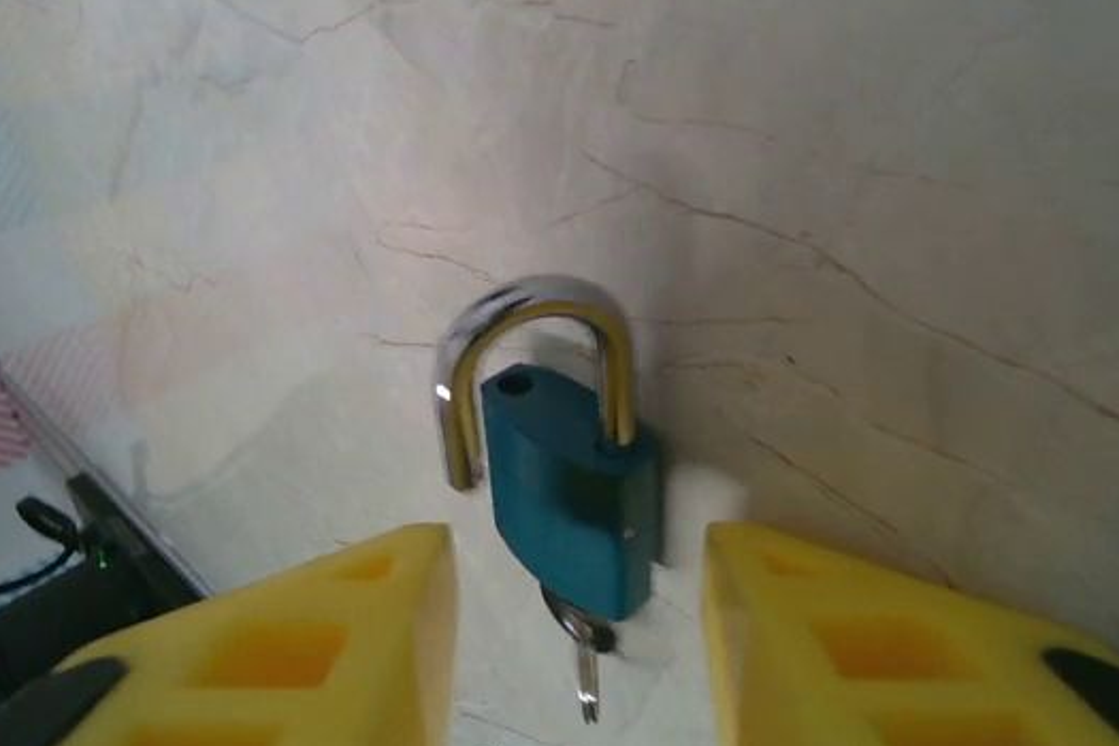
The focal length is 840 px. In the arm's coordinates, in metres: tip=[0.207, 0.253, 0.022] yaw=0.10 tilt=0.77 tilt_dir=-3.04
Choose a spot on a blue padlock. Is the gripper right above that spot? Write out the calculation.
Blue padlock: pixel (574, 472)
Going straight down, the gripper lands at: (610, 538)
Gap right in the image ~ -0.005 m
Gap up in the image ~ 0.008 m
Image right, in the arm's axes = (cos(yaw), sin(yaw)) = (cos(0.10), sin(0.10)) = (0.995, 0.100)
Image up, in the arm's axes = (-sin(yaw), cos(yaw)) = (-0.100, 0.995)
Move = gap right * image right + gap up * image up = -0.005 * (0.995, 0.100) + 0.008 * (-0.100, 0.995) = (-0.006, 0.007) m
Goal = tip + move = (0.207, 0.253) + (-0.006, 0.007) = (0.201, 0.260) m
Distance to move = sqrt((-0.006)**2 + 0.007**2) = 0.009 m
Lined up (within 0.02 m)? 0.009 < 0.02, so yes
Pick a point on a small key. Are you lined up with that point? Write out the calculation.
Small key: pixel (585, 659)
Going straight down, the gripper lands at: (610, 538)
Gap right in the image ~ -0.012 m
Gap up in the image ~ -0.040 m
Image right, in the arm's axes = (cos(yaw), sin(yaw)) = (cos(0.10), sin(0.10)) = (0.995, 0.100)
Image up, in the arm's axes = (-sin(yaw), cos(yaw)) = (-0.100, 0.995)
Move = gap right * image right + gap up * image up = -0.012 * (0.995, 0.100) + (-0.040) * (-0.100, 0.995) = (-0.008, -0.041) m
Goal = tip + move = (0.207, 0.253) + (-0.008, -0.041) = (0.199, 0.212) m
Distance to move = sqrt((-0.008)**2 + (-0.041)**2) = 0.042 m
Lined up (within 0.02 m)? 0.042 >= 0.02, so no
